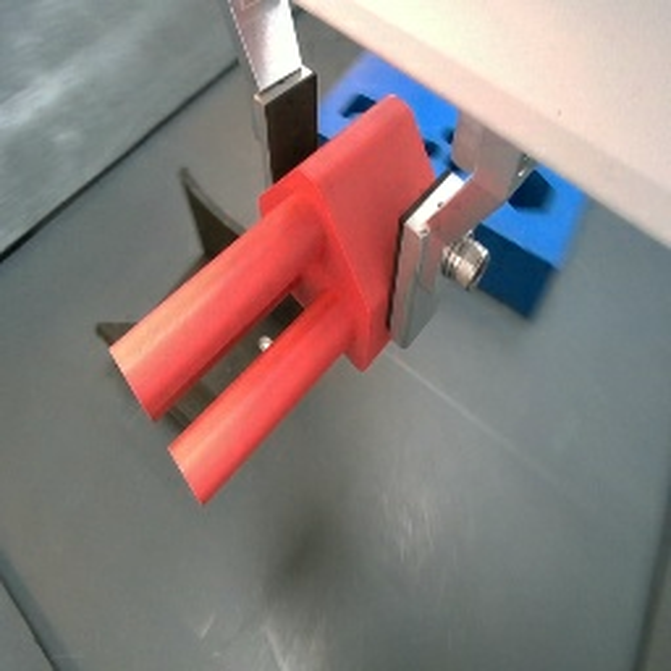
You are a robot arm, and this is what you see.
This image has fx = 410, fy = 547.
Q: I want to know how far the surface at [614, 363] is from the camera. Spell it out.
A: Thirty-one centimetres
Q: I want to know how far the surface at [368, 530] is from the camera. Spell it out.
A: Twenty-six centimetres
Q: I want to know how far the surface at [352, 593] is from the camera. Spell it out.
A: Twenty-five centimetres
